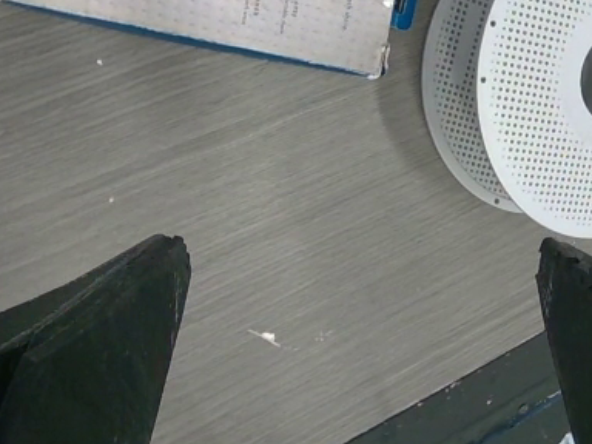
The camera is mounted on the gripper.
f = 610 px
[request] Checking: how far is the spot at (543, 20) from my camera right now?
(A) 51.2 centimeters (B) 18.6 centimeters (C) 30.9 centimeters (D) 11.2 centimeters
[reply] (C)
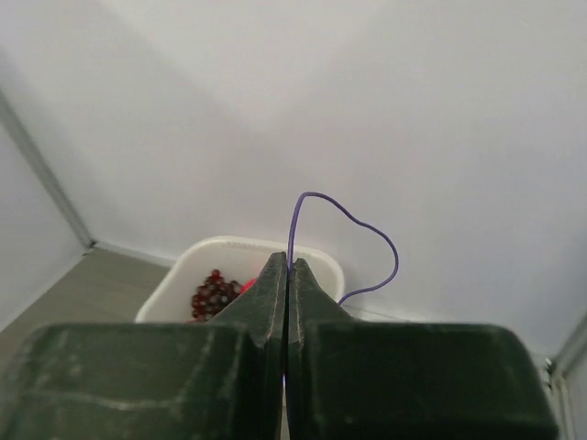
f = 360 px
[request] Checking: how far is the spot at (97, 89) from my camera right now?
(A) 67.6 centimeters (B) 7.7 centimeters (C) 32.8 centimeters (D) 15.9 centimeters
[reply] (A)
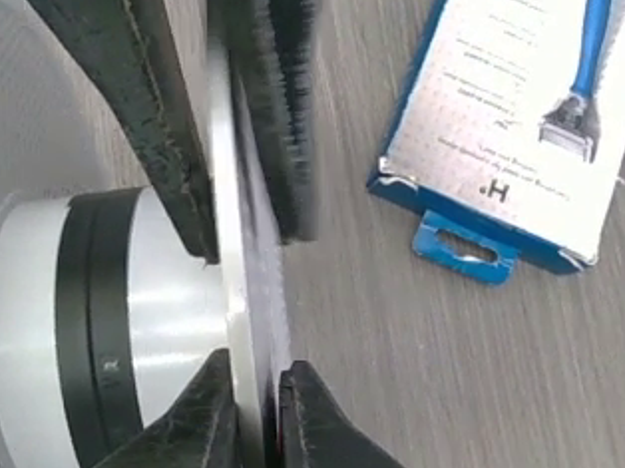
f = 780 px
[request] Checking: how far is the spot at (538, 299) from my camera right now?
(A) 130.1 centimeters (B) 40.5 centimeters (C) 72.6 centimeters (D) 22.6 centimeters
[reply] (B)
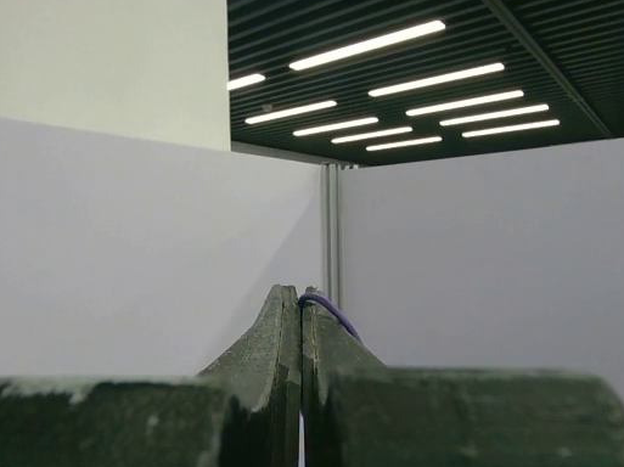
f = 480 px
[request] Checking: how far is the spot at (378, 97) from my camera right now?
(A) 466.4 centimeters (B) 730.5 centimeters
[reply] (A)
